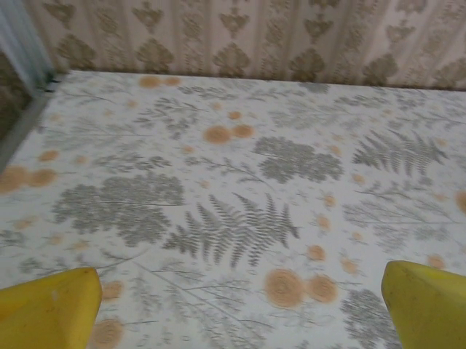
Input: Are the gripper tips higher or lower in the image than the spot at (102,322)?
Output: higher
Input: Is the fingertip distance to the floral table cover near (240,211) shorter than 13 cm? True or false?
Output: false
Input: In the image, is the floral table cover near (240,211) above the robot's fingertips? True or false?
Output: true
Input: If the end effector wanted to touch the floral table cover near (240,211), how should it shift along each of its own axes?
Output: 0.4 cm right, then 12.2 cm down, then 22.8 cm forward
